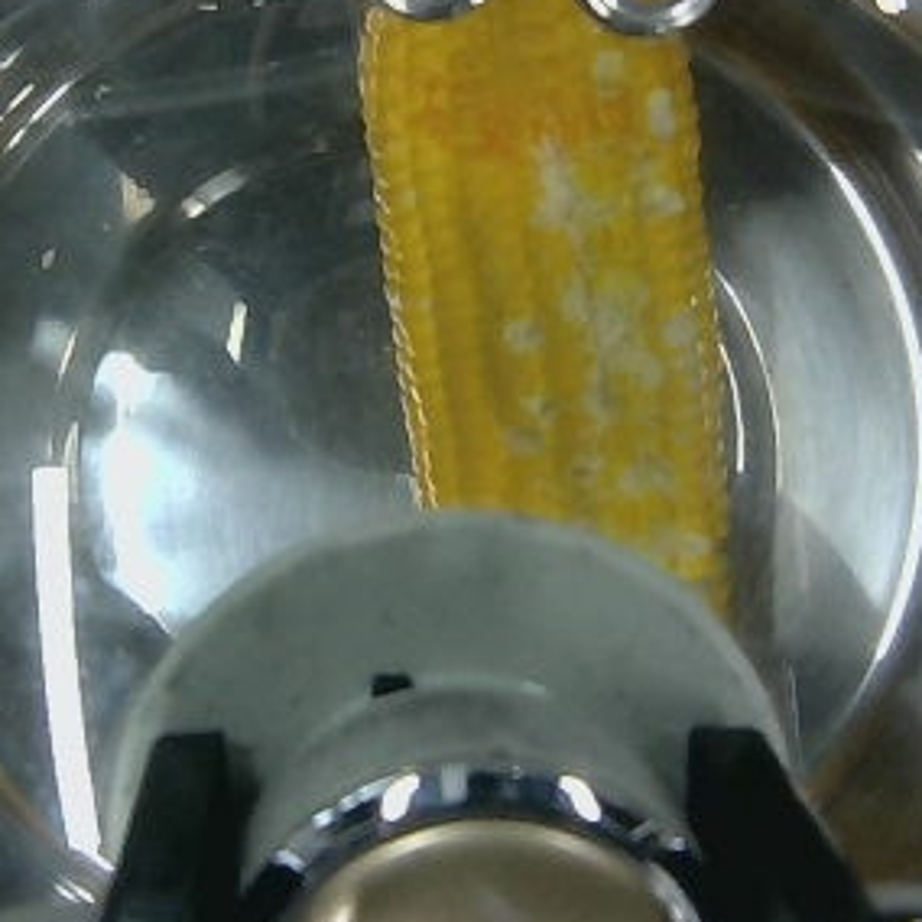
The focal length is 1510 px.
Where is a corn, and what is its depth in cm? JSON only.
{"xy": [527, 131], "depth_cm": 22.0}
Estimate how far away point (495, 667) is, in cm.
14.7
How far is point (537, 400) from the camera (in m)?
0.23
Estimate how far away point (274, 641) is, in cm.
15.2
